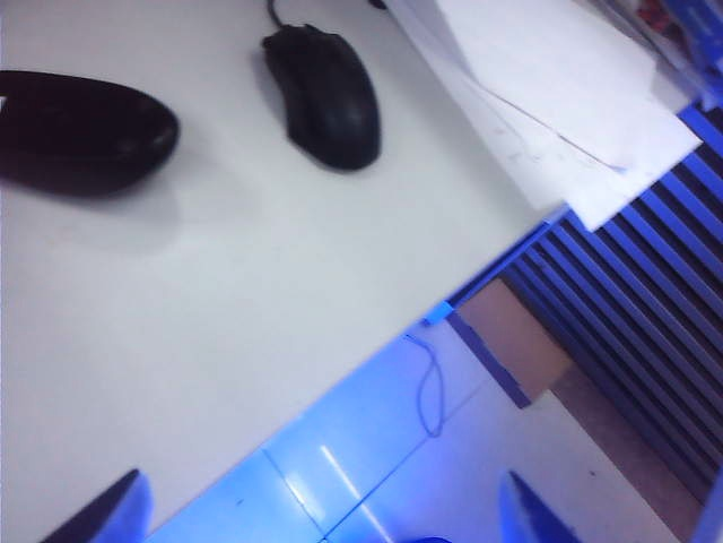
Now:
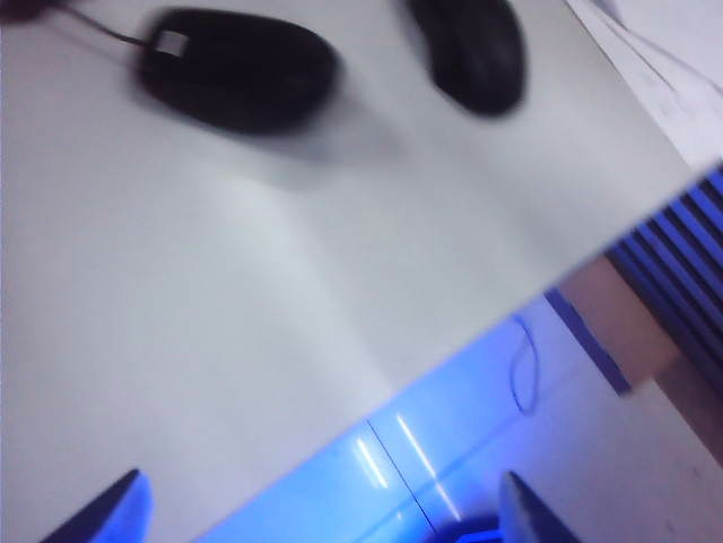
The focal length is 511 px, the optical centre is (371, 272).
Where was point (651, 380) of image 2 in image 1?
[547, 391]
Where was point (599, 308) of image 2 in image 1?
[497, 327]
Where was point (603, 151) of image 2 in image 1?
[457, 200]
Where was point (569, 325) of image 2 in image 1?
[471, 345]
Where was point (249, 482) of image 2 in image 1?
out of view
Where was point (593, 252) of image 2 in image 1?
[448, 301]
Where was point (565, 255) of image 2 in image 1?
[421, 305]
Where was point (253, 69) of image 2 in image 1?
[79, 133]
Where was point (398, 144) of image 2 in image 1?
[252, 201]
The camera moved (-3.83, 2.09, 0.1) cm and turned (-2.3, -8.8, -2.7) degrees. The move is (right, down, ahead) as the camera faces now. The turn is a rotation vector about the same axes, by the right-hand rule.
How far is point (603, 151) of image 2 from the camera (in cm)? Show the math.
Match in image 1: (457, 200)
Lens distortion: small
Corrected for the turn = (457, 200) rotated by (2.3, 8.8, 2.7) degrees = (545, 182)
Parallax in x = 545 - 603 = -58 px
Pixels from centre = 545 - 371 = 174 px
Depth = (focal length × move right - pixels from centre × move ahead) / parallax = (511 × (-3.83) - 174 × 0.1) / (-58) = (-1957.13 - 17.4) / (-58) = -1974.53 / (-58) = 34.0 cm
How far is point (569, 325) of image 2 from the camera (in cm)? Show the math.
Match in image 1: (471, 345)
Lens distortion: small
Corrected for the turn = (471, 345) rotated by (2.3, 8.8, 2.7) degrees = (552, 334)
Parallax in x = 552 - 569 = -17 px
Pixels from centre = 552 - 371 = 181 px
Depth = (focal length × move right - pixels from centre × move ahead) / parallax = (511 × (-3.83) - 181 × 0.1) / (-17) = (-1957.13 - 18.1) / (-17) = -1975.23 / (-17) = 116.2 cm
